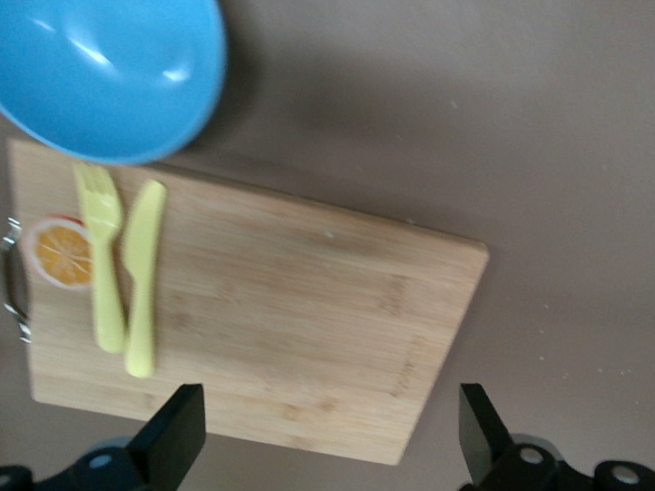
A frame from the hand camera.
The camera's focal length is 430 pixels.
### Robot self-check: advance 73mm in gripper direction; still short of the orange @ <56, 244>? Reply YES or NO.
YES

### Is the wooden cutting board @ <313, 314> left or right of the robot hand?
Left

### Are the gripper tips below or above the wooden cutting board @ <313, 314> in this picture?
Below

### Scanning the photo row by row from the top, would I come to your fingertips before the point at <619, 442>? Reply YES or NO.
YES

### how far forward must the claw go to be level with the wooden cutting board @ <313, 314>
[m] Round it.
~0.16m

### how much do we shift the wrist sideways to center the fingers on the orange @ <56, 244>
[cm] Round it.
Left 20cm

